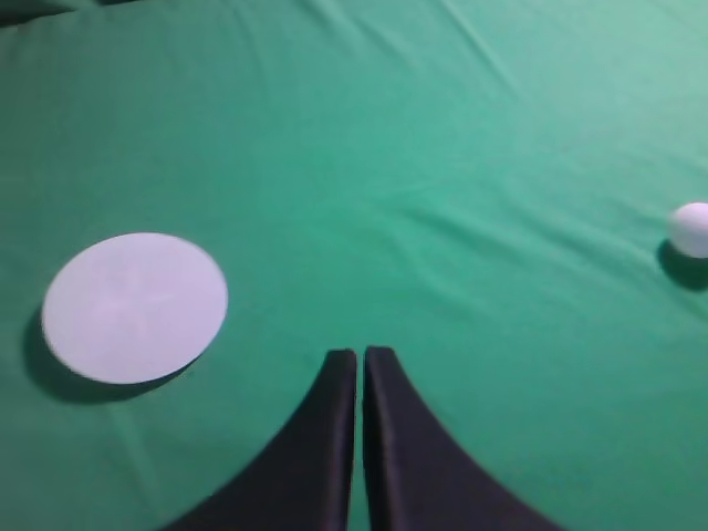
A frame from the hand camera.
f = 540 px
Query: Depth to the flat white round plate, please. Use millimeters.
Result: about 380 mm
Query: What's the minimum gripper opening that fits around the flat white round plate in millimeters?
Result: about 122 mm
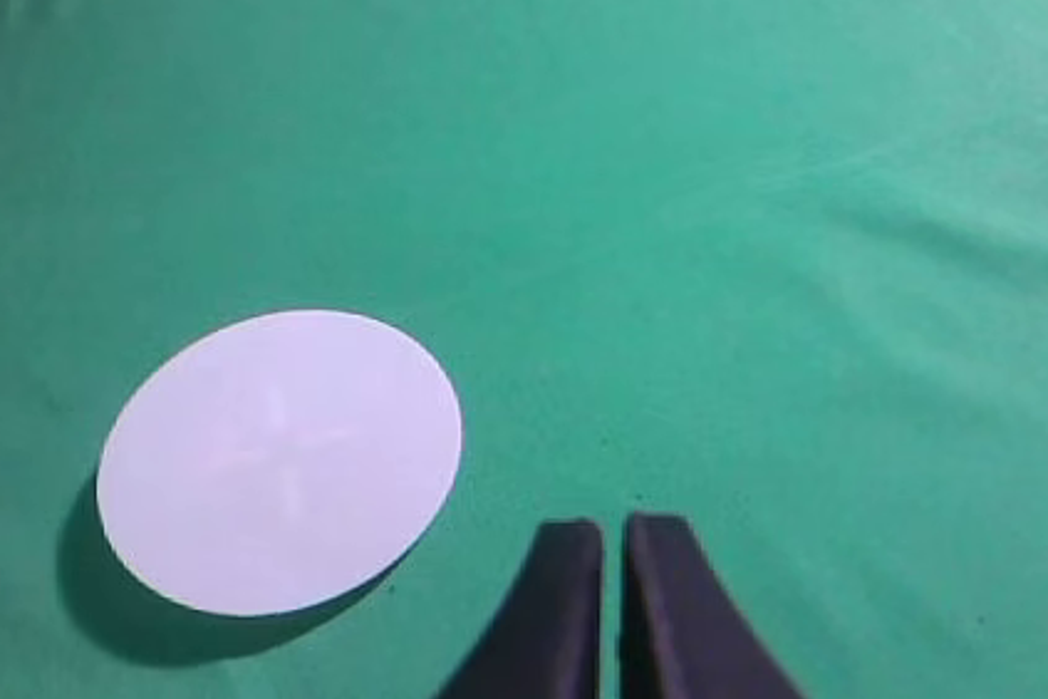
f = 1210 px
Query: Depth to the flat white round plate, please. Use millimeters.
Result: about 406 mm
